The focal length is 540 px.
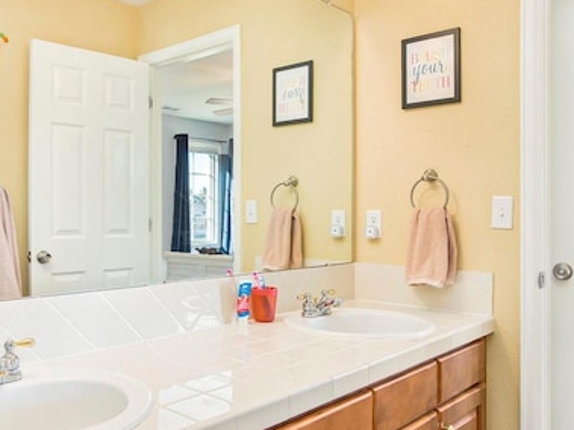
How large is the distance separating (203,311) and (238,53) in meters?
0.91

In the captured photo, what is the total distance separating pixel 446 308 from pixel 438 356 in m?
0.47

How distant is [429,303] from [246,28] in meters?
1.24

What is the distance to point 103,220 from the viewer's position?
4.73 feet

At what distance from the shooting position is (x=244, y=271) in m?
1.89

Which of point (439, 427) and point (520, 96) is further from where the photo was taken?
point (520, 96)

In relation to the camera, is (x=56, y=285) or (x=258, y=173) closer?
(x=56, y=285)

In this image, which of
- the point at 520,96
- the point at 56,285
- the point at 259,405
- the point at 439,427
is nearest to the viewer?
the point at 259,405

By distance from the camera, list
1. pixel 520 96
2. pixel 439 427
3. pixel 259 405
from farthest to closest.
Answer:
pixel 520 96 > pixel 439 427 > pixel 259 405

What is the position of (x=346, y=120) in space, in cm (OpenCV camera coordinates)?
(24, -40, 231)

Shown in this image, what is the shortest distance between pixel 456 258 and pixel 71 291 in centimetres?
138

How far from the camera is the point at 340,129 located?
2294 mm

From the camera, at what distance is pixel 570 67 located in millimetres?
2160

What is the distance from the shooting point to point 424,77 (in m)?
2.15

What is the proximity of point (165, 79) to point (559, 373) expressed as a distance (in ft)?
6.02

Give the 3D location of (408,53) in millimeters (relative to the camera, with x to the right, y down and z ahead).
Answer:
(470, -633, 2198)

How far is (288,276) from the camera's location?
2023mm

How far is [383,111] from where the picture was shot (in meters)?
2.27

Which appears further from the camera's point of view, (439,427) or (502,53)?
(502,53)

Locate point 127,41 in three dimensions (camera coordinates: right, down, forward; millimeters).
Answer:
(-455, -493, 1517)

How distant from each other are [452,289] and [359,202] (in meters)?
0.52

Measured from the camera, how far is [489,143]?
2014 millimetres

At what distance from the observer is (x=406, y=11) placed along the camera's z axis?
222cm
